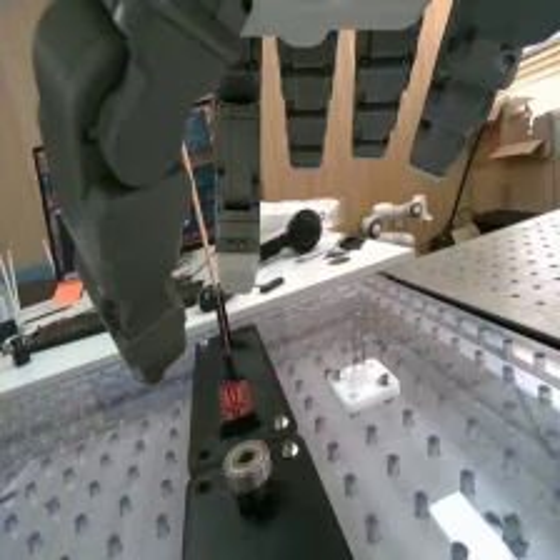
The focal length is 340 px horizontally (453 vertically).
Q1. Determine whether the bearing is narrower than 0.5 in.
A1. No.

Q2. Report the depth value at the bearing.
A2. About 6.4 in.

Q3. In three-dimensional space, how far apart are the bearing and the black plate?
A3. About 0.8 in.

